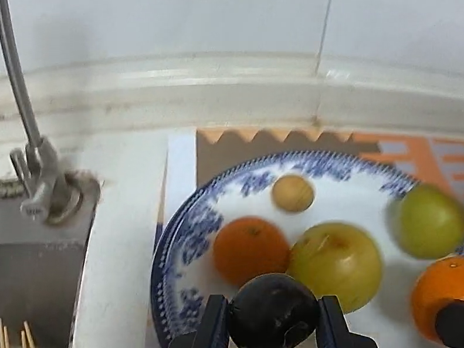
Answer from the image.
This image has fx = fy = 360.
1. If a card slides sideways across the lens and the orange located at 457,277 is still visible after the faucet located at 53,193 is hidden, which side did the card come from, right or left?
left
2. Suppose a cable pulls the orange located at 457,277 and the faucet toward the lens at the same speed. Does the faucet arrive first?
no
3. Scanning the photo from top to bottom, which of the faucet or the orange located at 457,277 would you reach first?
the faucet
4. Suppose the orange located at 457,277 were placed in the faucet's spot. Would it appear smaller in the camera image than it does now?
yes
5. From the camera, which is not to the left of the other, the orange located at 457,277 or the faucet?
the orange
